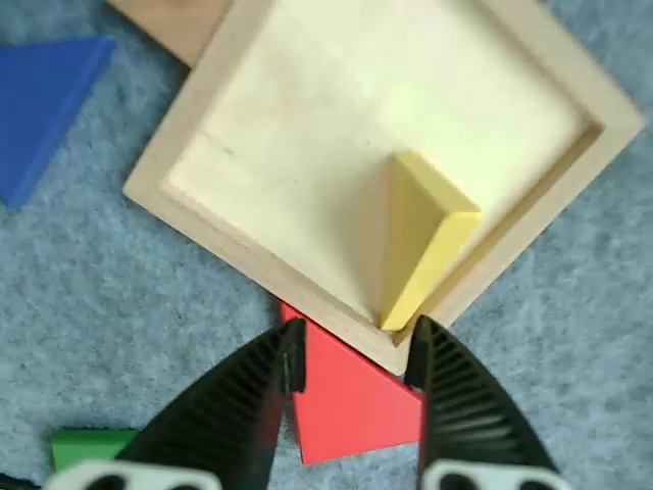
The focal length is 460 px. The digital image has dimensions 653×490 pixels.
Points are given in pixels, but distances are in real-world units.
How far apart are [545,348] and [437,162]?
0.092m

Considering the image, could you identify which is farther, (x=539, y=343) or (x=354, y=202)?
(x=539, y=343)

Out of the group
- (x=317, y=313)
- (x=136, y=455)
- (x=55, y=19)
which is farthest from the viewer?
(x=317, y=313)

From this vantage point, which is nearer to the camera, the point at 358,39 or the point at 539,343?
the point at 358,39

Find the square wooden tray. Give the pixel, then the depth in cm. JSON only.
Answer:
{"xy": [203, 233], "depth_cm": 15.6}

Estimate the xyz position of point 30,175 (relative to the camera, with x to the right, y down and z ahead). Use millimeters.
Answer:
(-95, -22, 143)

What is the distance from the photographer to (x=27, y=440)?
0.195 meters

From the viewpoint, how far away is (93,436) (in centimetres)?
18.8

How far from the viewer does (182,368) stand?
7.19 inches

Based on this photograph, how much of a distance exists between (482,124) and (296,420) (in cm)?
12.7

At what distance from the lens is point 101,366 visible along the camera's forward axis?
0.181 metres

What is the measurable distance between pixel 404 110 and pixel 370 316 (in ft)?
0.246

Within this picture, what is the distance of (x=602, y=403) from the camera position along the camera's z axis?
0.197 m

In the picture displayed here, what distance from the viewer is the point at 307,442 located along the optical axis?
18.0cm

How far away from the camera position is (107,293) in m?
0.169

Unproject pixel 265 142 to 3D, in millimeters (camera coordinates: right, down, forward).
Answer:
(-23, -33, 147)

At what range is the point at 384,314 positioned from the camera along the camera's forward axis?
16.8 centimetres
